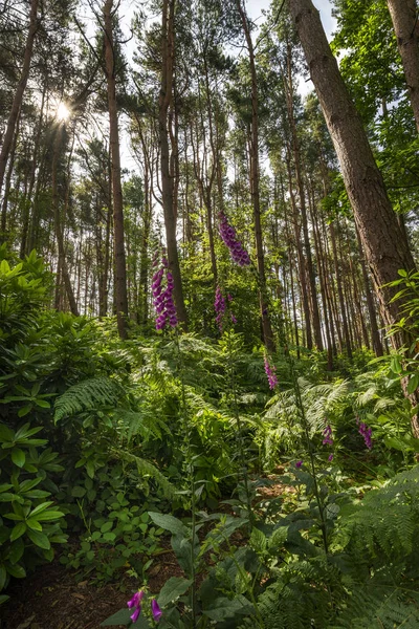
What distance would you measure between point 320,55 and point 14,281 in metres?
3.26

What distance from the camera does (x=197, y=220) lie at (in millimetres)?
13289

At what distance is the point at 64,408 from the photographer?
69.1 inches

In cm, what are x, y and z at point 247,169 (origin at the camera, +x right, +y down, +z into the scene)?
(210, -797, 1830)

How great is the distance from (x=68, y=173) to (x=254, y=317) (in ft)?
43.1

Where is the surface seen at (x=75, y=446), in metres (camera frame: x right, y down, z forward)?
(-0.85, 0.84, 2.13)

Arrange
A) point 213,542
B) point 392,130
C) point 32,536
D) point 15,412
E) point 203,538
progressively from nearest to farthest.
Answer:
point 213,542 → point 32,536 → point 15,412 → point 203,538 → point 392,130

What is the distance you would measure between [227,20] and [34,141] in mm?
9839

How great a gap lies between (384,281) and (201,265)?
9.38m

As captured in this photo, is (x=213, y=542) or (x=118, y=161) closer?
(x=213, y=542)

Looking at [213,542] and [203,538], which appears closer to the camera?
[213,542]

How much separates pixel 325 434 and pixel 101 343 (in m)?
2.58

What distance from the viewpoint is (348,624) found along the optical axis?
1.01m

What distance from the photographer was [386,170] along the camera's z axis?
21.4ft

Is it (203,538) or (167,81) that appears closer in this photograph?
(203,538)

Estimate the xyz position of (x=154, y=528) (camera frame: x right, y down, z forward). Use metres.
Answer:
(-0.35, 1.37, 2.13)

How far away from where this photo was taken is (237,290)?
10852 millimetres

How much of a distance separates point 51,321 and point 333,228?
64.9 ft

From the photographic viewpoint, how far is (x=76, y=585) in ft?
5.99

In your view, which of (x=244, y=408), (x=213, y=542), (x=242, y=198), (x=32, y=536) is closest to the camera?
(x=213, y=542)

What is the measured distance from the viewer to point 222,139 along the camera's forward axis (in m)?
14.9

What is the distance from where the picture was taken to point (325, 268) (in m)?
18.8

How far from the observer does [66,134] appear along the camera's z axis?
48.8ft
